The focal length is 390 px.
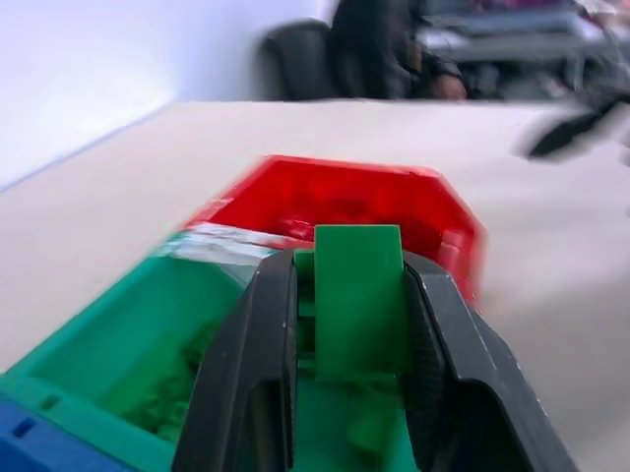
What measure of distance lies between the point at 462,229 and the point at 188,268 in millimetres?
189

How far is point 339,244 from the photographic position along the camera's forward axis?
0.085 metres

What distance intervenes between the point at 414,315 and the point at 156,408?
184 millimetres

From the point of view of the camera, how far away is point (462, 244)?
0.266 m

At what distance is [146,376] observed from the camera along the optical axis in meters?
0.221

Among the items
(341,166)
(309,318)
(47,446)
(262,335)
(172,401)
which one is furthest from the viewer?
(341,166)

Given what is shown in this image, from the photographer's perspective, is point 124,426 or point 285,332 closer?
point 285,332

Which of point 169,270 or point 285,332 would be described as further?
point 169,270

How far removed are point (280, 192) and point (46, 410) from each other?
0.217 metres

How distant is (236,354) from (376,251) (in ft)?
0.122

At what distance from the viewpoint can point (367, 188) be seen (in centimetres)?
30.9

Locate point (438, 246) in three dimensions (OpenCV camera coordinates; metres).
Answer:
(0.087, 0.006, 0.273)

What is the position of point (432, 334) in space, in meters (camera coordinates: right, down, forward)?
(0.019, 0.016, 0.064)

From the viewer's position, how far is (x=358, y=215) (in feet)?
1.010

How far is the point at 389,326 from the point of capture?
0.078 m

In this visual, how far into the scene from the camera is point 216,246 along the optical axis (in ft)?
0.773

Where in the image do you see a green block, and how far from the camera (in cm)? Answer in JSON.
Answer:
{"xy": [356, 294], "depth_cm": 8.0}

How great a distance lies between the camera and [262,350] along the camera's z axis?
61mm
